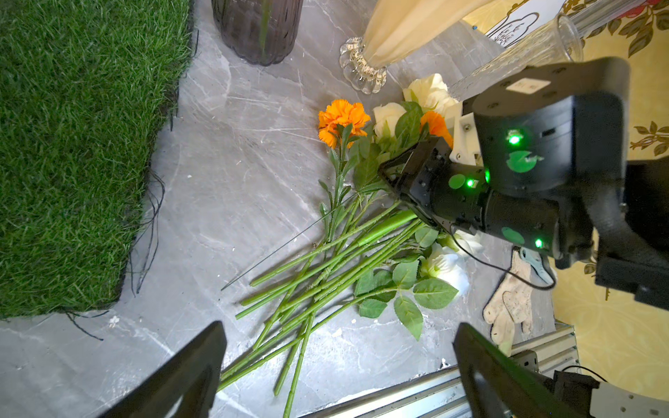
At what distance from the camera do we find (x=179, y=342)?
0.765 ft

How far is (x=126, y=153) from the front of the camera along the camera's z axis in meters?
0.225

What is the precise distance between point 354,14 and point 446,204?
372 mm

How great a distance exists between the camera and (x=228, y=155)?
28.2 centimetres

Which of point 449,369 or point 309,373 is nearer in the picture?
point 309,373

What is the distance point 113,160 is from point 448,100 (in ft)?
1.529

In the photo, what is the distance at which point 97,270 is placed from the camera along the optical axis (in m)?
0.205

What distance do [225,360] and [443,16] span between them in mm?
428

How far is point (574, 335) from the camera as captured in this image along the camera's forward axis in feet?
1.944

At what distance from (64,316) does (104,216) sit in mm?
85

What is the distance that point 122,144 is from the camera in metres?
0.226

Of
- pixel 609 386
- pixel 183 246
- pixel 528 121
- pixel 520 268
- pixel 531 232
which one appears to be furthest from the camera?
pixel 520 268

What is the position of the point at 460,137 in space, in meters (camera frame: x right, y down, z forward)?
(0.131, -0.065, 0.247)

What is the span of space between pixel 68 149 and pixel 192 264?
0.470ft

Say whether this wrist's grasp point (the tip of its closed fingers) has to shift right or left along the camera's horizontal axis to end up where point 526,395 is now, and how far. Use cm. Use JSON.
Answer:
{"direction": "right", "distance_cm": 4.7}

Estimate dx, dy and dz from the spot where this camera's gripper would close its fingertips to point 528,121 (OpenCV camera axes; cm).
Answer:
(10.8, -9.3, 3.6)

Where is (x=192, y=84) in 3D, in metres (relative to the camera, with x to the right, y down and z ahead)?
(-0.169, -0.131, 0.276)

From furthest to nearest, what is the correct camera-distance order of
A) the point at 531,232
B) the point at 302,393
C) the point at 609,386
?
the point at 609,386 > the point at 302,393 > the point at 531,232

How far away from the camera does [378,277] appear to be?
348mm

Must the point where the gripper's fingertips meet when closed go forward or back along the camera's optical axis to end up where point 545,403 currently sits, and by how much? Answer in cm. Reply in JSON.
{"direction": "back", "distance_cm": 4.0}

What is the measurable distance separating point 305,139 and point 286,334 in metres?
0.238

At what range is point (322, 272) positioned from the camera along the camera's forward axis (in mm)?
301

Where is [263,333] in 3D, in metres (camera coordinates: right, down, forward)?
(-0.082, 0.138, 0.263)

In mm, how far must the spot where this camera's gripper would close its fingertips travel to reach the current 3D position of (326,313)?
227

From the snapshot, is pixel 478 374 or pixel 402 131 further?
pixel 402 131

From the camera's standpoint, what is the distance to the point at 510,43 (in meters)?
0.692

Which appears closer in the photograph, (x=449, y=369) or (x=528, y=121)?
(x=528, y=121)
